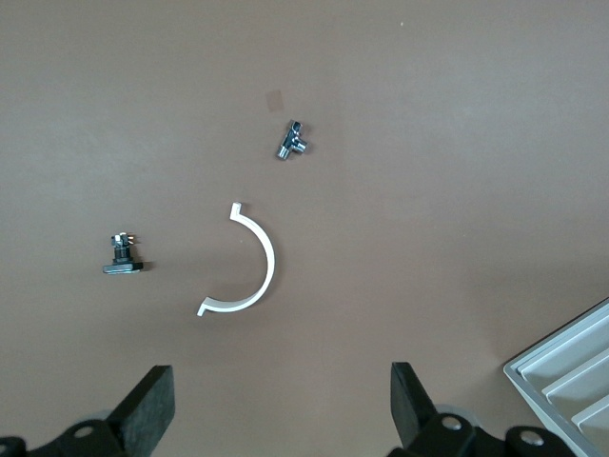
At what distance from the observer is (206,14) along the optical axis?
1.797ft

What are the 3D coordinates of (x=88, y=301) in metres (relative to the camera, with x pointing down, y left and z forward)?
(0.118, 0.376, 0.629)

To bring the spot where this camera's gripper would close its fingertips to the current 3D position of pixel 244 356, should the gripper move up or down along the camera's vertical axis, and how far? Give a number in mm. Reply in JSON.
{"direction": "down", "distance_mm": 150}

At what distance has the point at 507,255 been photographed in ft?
1.91

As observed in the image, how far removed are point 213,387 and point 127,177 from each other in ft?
1.26

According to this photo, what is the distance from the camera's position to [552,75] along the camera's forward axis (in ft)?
1.76

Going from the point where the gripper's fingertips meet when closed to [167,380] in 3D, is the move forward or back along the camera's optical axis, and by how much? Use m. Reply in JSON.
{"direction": "back", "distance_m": 0.020}

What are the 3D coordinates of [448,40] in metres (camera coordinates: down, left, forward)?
(-0.282, -0.207, 0.537)

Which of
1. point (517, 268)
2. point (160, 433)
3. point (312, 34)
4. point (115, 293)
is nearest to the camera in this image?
point (160, 433)

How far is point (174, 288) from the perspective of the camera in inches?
24.31

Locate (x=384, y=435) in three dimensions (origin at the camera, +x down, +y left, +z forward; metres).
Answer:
(0.355, -0.135, 0.640)

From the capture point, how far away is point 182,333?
2.065 ft

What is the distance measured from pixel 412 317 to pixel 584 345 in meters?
0.26

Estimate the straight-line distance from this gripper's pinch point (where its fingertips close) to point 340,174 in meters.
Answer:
0.44

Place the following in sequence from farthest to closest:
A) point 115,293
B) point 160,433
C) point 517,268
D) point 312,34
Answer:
point 115,293 → point 517,268 → point 312,34 → point 160,433

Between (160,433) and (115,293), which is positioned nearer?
(160,433)

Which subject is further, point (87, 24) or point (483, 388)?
point (483, 388)

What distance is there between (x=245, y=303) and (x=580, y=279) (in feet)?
1.76

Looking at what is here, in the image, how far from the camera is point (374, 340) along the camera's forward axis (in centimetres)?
61.4

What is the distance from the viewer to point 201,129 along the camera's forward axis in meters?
0.57

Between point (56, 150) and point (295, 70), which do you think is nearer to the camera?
point (295, 70)

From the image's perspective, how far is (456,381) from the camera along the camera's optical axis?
61.8 cm

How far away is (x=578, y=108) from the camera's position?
0.54 m

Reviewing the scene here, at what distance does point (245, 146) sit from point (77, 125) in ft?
0.90

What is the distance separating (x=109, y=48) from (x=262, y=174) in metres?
0.30

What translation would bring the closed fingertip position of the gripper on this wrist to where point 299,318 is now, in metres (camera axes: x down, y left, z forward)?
(0.081, 0.003, 0.451)

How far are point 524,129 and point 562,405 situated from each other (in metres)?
0.40
